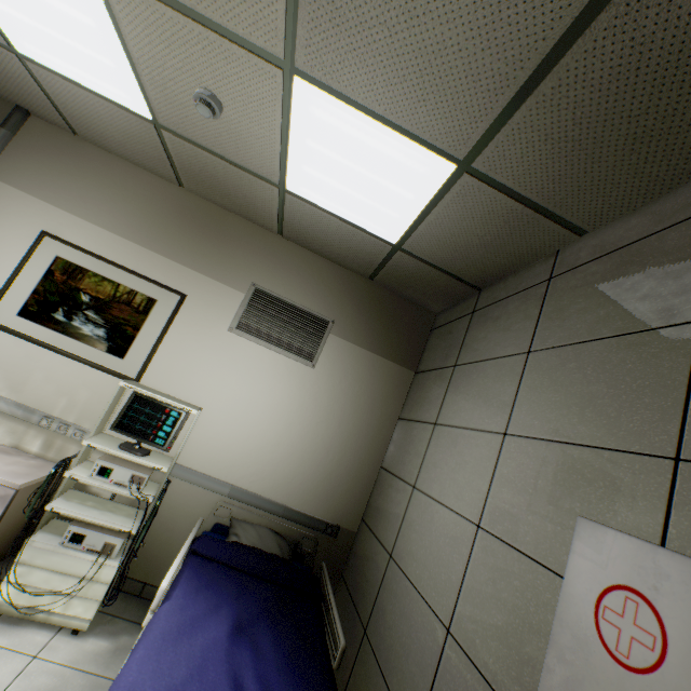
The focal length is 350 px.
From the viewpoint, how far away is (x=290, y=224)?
312 centimetres

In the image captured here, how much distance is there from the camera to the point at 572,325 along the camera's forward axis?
5.68ft

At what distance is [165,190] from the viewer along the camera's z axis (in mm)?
3275

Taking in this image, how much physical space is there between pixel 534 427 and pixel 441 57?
1.67m

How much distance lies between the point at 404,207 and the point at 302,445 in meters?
2.19

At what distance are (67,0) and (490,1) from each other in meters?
2.19

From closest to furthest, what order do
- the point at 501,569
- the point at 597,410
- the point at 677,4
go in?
1. the point at 677,4
2. the point at 597,410
3. the point at 501,569

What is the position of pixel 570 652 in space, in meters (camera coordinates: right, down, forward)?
(0.61, 0.83, 0.94)

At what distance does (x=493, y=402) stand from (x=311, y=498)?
6.27 feet

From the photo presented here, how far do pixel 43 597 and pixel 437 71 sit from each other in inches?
141

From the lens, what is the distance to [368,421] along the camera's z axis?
3.35m

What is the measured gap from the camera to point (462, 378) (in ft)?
8.36

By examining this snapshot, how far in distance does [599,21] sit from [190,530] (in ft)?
12.4

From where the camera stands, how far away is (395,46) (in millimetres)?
1419

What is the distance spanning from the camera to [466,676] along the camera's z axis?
56.5 inches

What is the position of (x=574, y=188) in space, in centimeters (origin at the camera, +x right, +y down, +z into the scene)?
(112, -77, 169)

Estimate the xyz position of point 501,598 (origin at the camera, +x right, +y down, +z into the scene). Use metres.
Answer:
(0.65, 1.06, 1.44)

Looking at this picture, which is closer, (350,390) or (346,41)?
(346,41)

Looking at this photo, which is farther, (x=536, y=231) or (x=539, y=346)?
(x=536, y=231)

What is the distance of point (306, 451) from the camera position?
10.4 ft

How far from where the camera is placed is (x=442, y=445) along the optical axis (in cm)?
241

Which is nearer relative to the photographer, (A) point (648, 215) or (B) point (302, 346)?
(A) point (648, 215)

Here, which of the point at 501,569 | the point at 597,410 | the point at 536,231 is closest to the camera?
the point at 597,410
